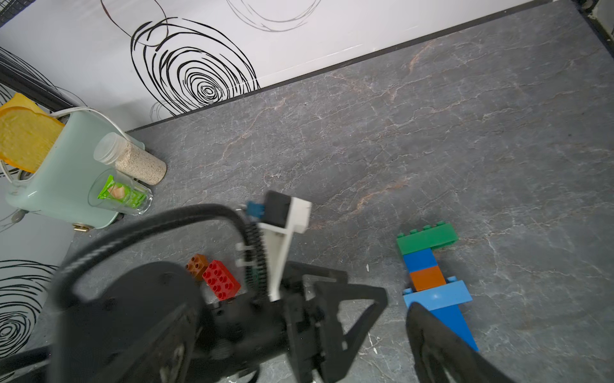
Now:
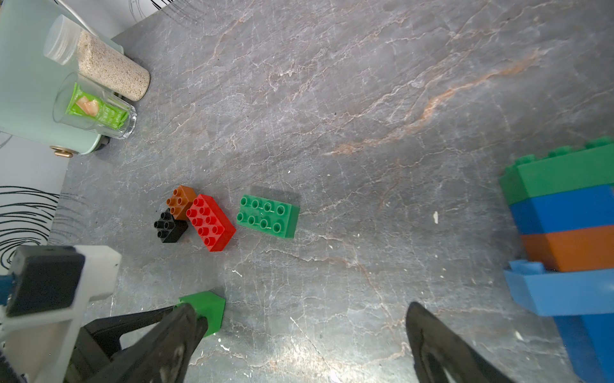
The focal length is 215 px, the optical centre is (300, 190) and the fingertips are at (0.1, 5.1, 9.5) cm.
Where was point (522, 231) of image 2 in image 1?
[408, 273]
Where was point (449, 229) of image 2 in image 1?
[375, 274]
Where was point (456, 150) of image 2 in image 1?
[375, 228]
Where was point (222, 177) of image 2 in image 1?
[229, 246]
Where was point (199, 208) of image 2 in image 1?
[214, 270]
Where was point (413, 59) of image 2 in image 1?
[349, 175]
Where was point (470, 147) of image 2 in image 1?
[381, 226]
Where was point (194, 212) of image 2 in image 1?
[209, 274]
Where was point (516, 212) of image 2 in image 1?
[403, 262]
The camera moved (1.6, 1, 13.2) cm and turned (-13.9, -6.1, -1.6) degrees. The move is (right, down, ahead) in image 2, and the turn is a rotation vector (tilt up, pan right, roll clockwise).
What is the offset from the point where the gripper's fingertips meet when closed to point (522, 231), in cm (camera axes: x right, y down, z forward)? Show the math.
Same point in image 1: (408, 273)
Lens distortion: small
With the camera's turn undone = (408, 273) rotated by (13.9, 6.1, 1.6) degrees = (429, 223)
Parallax in x = 429 - 522 = -93 px
Pixels from centre = 429 - 300 = 129 px
Depth = (focal length × move right - pixels from centre × move ahead) / parallax = (215 × 1.6 - 129 × 13.2) / (-93) = (344 - 1702.8) / (-93) = -1358.8 / (-93) = 14.6 cm
Right of the camera ≈ 15.1 cm
Down from the camera ≈ 2.6 cm
Offset = (right, down, depth) - fingertips = (15.1, 2.6, 14.6) - (0.1, 5.1, 9.5) = (15.0, -2.5, 5.1) cm
If I closed now, would that point be between the fingertips? no
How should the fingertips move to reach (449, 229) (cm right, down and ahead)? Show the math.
Same point in image 1: (375, 274)
Lens distortion: small
With the camera's turn undone = (375, 274) rotated by (13.9, 6.1, 1.6) degrees = (394, 223)
Parallax in x = 394 - 449 = -55 px
Pixels from centre = 394 - 300 = 94 px
Depth = (focal length × move right - pixels from centre × move ahead) / parallax = (215 × 1.6 - 94 × 13.2) / (-55) = (344 - 1240.8) / (-55) = -896.8 / (-55) = 16.3 cm
Right of the camera ≈ 11.3 cm
Down from the camera ≈ 2.8 cm
Offset = (right, down, depth) - fingertips = (11.3, 2.8, 16.3) - (0.1, 5.1, 9.5) = (11.2, -2.3, 6.8) cm
If I closed now, would that point be between the fingertips? no
